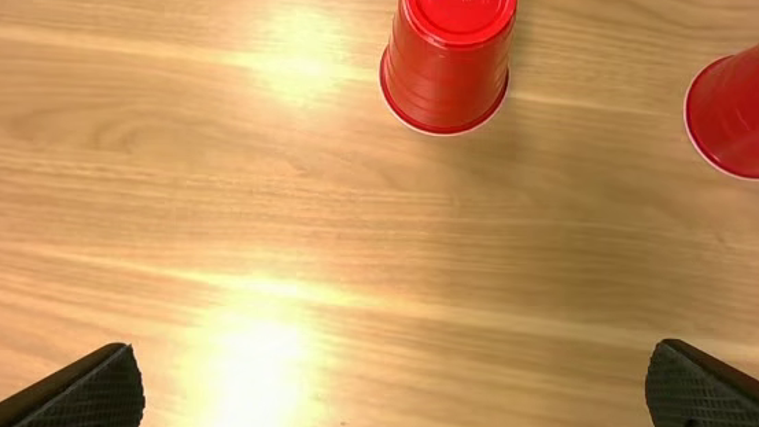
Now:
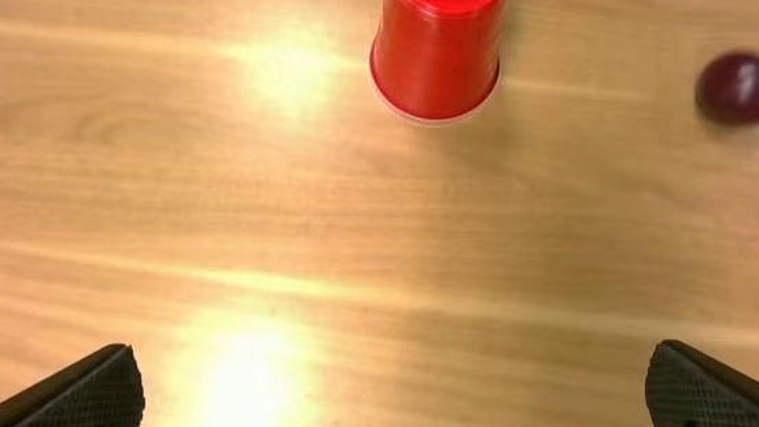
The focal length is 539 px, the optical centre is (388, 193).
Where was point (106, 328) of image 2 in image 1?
[124, 329]
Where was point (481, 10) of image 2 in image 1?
[488, 40]
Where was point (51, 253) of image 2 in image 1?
[73, 257]
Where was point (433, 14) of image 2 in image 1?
[441, 44]
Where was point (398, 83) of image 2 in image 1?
[407, 99]
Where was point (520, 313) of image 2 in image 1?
[521, 324]
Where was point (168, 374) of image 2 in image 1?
[184, 375]
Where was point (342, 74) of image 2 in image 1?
[353, 86]
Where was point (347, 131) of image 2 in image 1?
[357, 142]
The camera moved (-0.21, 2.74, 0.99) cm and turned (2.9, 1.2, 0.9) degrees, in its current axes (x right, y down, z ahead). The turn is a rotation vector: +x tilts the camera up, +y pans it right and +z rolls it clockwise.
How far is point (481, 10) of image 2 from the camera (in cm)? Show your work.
Same point in image 1: (488, 40)
Lens distortion: small
With the camera's turn undone = (488, 40) rotated by (-2.9, -1.2, -0.9) degrees = (473, 68)
Disparity in y = 68 - 10 = 58 px
Pixels from centre = 68 - 193 = -125 px
Depth = (focal length × move down - pixels from centre × move ahead) / disparity = (539 × 2.74 - (-125) × 0.99) / 58 = (1476.86 - (-123.75)) / 58 = 1600.61 / 58 = 27.6 cm
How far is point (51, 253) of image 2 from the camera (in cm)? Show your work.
Same point in image 1: (73, 257)
Lens distortion: small
With the camera's turn undone = (73, 257) rotated by (-2.9, -1.2, -0.9) degrees = (56, 291)
Disparity in y = 291 - 253 = 38 px
Pixels from centre = 291 - 193 = 98 px
Depth = (focal length × move down - pixels from centre × move ahead) / disparity = (539 × 2.74 - 98 × 0.99) / 38 = (1476.86 - 97.02) / 38 = 1379.84 / 38 = 36.3 cm
